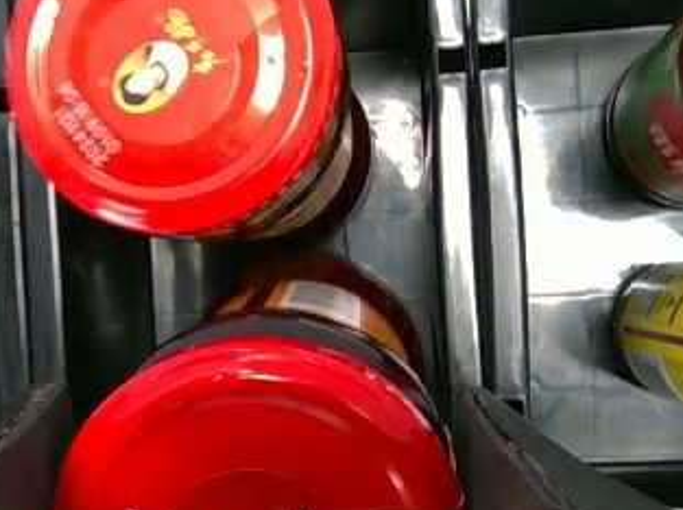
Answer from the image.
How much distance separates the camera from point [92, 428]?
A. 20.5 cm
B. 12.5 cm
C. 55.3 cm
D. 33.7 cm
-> B
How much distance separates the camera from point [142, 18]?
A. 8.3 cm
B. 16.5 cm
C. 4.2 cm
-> B
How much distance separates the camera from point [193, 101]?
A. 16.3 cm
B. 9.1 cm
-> A
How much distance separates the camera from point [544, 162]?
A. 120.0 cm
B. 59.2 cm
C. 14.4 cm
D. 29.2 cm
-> D
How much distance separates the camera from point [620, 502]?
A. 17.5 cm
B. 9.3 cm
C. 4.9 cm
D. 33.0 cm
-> B
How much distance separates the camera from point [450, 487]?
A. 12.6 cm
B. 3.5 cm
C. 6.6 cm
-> A
